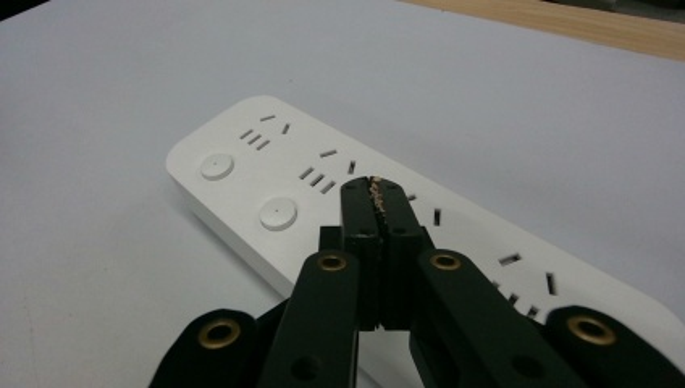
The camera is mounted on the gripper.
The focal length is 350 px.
**Question:** Range to the surface at (435, 286)? Measure in inches. Reply in plain English.
**Answer:** The camera sees the surface at (435, 286) at a depth of 2.5 inches.

**Question:** How far into the scene is the surface at (298, 249), counting from the camera? Measure in inches. Reply in plain English.
**Answer:** From the viewpoint of this photo, the surface at (298, 249) is 5.0 inches away.

**Question:** Camera-wise, the surface at (73, 81) or the surface at (483, 104), which is closer? Reply in plain English.
**Answer:** The nearer to the camera, of the surface at (73, 81) and the surface at (483, 104), is the surface at (483, 104).

**Question:** Does the surface at (99, 259) or the surface at (49, 67) sit farther from the camera? Reply in plain English.
**Answer:** Between the surface at (99, 259) and the surface at (49, 67), the object deeper in the scene is the surface at (49, 67).

**Question:** So how far away from us is the surface at (160, 177) in this picture? Measure in inches. Reply in plain English.
**Answer:** The depth of the surface at (160, 177) is 8.1 inches.

**Question:** What is the true 3D distance from the surface at (483, 104) to the surface at (298, 249)? Measure in inches. Reply in plain English.
**Answer:** The surface at (483, 104) and the surface at (298, 249) sit about 6.2 inches from each other.

